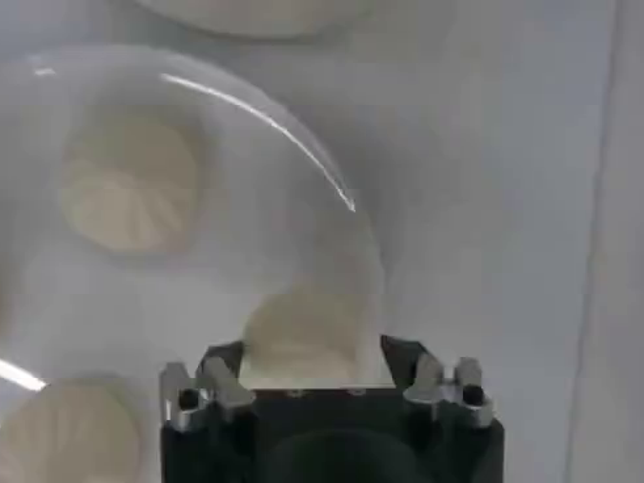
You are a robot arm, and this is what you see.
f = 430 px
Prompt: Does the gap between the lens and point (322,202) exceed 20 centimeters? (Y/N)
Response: Y

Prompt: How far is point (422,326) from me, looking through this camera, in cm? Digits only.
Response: 30.1

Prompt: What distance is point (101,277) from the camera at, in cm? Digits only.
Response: 24.8

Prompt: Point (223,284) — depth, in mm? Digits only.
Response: 266

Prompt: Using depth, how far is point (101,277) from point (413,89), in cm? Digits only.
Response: 24.4

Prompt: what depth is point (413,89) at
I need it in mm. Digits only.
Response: 310

